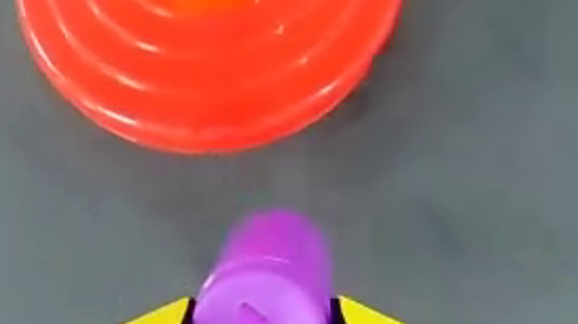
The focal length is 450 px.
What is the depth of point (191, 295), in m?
0.175
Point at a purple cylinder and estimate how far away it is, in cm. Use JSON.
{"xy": [259, 316], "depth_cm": 9.3}
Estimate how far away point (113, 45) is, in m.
0.157
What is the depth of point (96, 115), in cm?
16.1
